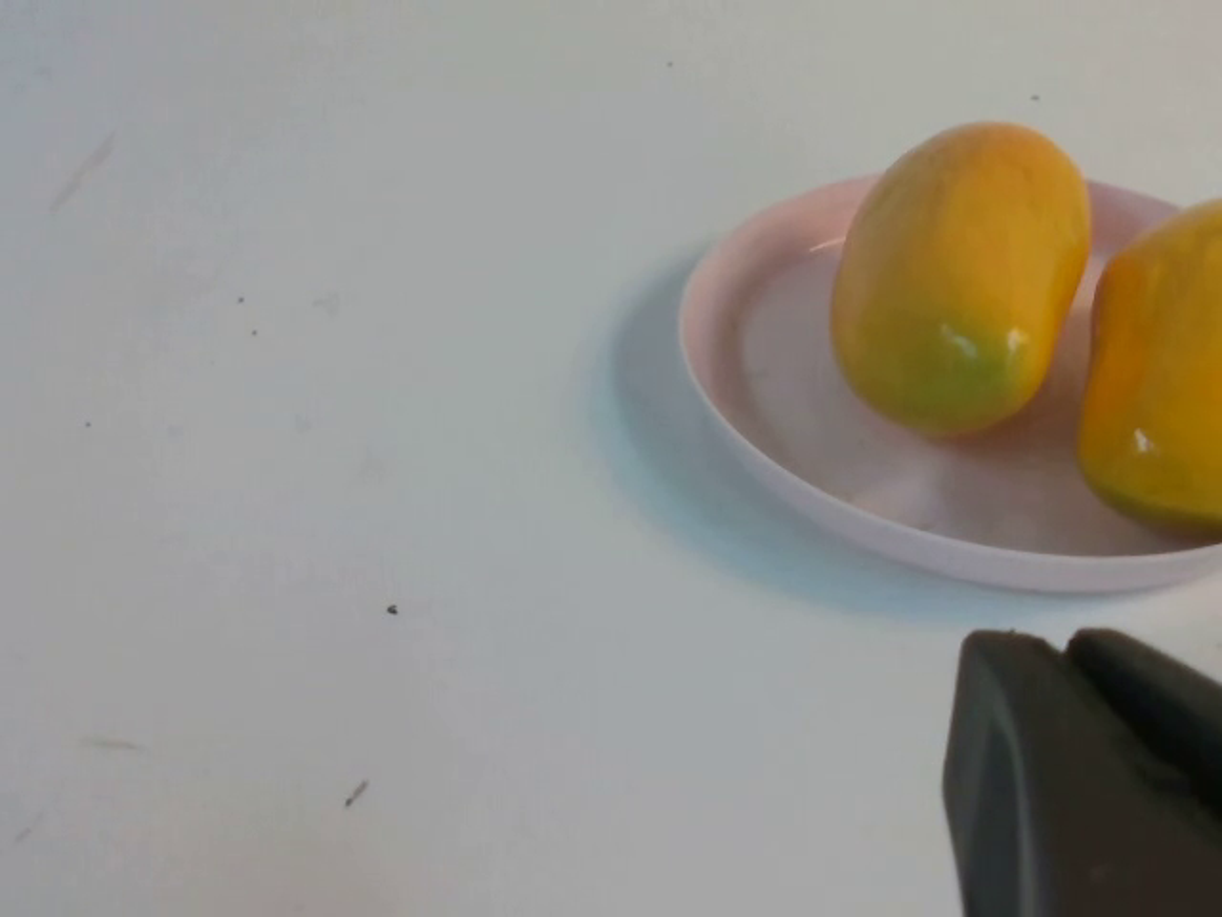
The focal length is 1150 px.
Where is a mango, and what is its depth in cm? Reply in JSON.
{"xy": [965, 253], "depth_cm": 28.7}
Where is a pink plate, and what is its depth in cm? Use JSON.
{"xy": [999, 511], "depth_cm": 30.5}
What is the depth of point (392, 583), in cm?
29.4
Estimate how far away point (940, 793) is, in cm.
24.6
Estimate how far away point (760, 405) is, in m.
0.340
